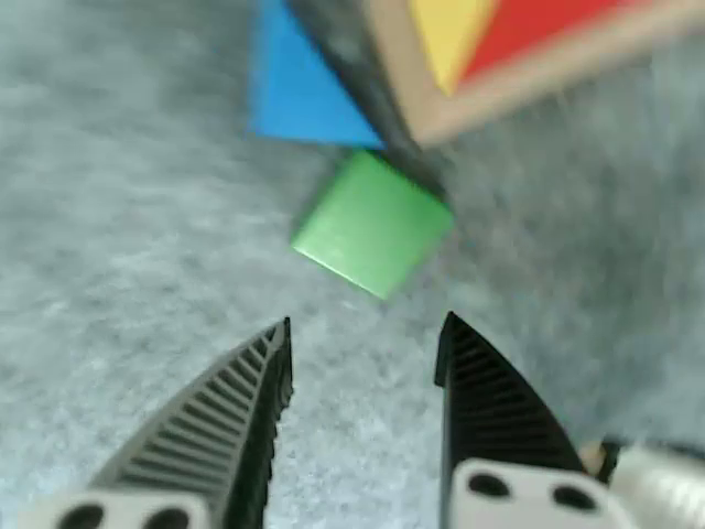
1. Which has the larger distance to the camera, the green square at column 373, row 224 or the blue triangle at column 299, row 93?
green square
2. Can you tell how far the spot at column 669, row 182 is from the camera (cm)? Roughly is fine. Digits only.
16
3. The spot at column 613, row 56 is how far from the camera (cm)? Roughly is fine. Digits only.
13
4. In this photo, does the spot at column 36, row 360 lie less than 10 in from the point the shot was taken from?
Yes
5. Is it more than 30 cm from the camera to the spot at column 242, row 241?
No
